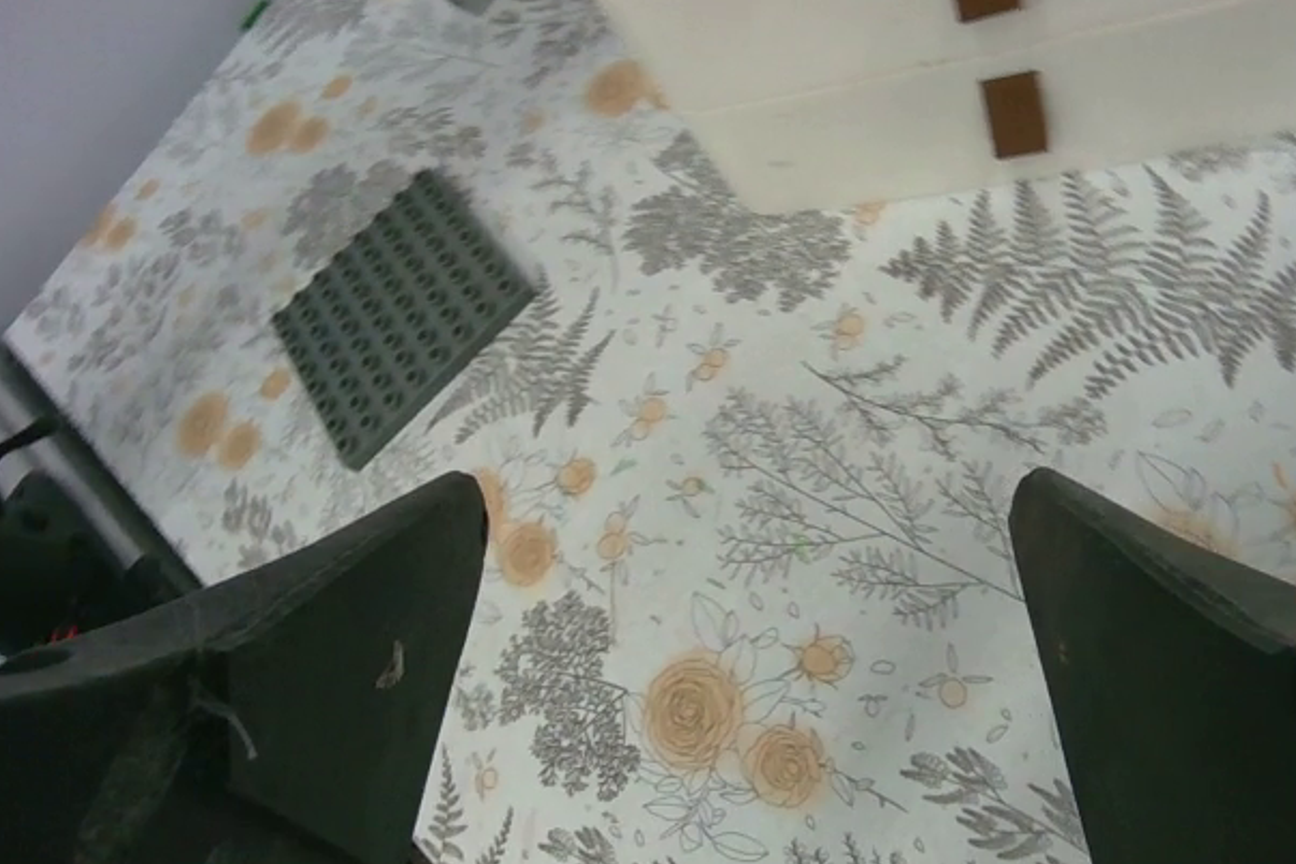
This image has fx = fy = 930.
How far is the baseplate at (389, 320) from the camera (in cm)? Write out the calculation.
Physical size ≈ 12.6 cm
Endpoints: (313, 396), (483, 229)
Size in the image = √((483 − 313)² + (396 − 229)²) = 238 px
Depth = focal length × physical size ÷ size in the image = 930 × 12.6 ÷ 238 = 49.2 cm
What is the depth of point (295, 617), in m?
0.088
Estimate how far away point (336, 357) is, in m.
0.489
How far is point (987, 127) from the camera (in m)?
0.352
